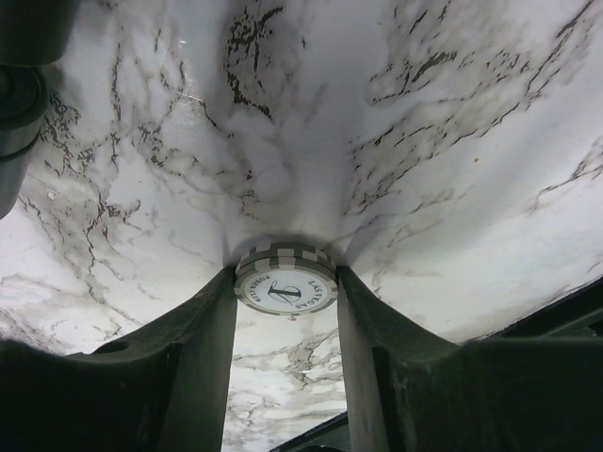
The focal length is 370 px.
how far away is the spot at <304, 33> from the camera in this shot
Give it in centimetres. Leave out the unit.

7.6

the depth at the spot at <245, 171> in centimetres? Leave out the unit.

10.7

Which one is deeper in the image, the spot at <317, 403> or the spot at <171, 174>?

spot at <317, 403>

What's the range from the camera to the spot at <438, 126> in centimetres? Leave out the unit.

9.4

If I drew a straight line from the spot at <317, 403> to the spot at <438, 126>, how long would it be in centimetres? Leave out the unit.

28.0

